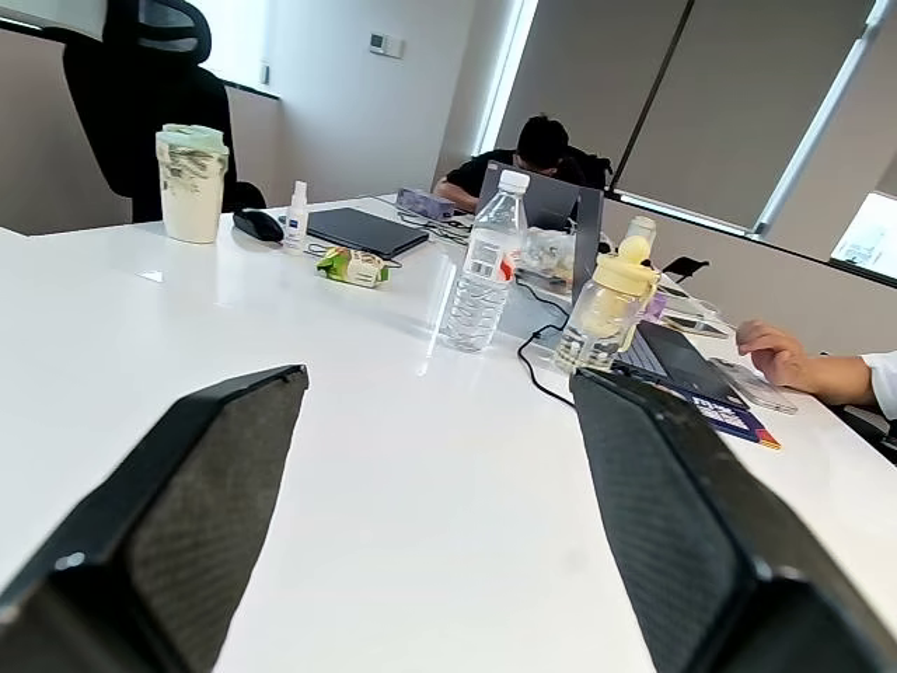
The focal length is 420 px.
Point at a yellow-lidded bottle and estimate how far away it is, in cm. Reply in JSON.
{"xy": [606, 307], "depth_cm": 61.4}
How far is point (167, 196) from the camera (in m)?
0.672
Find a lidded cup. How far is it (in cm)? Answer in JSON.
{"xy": [194, 181], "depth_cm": 66.0}
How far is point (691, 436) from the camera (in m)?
0.065
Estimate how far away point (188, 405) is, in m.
0.068
